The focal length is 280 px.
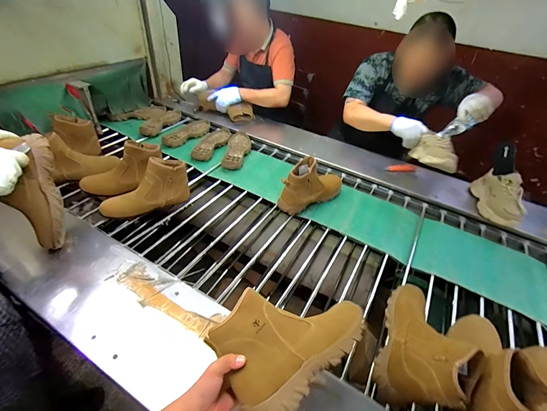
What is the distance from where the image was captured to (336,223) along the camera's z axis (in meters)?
1.011

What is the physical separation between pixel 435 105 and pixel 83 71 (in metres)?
1.592

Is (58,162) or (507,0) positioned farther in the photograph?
(507,0)

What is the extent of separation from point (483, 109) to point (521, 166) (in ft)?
5.054

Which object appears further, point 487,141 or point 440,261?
point 487,141

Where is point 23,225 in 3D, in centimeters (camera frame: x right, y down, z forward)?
(-104.5, 8.3, 116.9)

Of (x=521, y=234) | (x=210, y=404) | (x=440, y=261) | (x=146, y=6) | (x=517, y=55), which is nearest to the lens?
(x=210, y=404)

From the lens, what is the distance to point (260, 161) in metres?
1.247

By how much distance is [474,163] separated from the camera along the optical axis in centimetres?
228.2

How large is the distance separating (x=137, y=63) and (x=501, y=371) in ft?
5.769

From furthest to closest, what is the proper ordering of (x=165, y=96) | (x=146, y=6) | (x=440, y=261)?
(x=165, y=96)
(x=146, y=6)
(x=440, y=261)

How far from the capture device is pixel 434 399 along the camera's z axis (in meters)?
0.526

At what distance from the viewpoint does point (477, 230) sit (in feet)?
3.490

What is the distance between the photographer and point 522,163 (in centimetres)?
212.9

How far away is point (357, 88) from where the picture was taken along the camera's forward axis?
1.327 meters

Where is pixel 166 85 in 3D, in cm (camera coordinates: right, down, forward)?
(-61.7, -69.0, 160.7)

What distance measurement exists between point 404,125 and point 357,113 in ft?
0.769

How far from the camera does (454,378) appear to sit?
0.518 metres

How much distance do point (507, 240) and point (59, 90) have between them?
5.827 ft

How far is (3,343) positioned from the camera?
636 millimetres

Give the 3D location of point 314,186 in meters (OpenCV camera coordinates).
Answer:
(0.150, -0.072, 1.033)

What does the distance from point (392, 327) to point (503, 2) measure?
2113mm

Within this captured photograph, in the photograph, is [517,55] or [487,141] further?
[487,141]
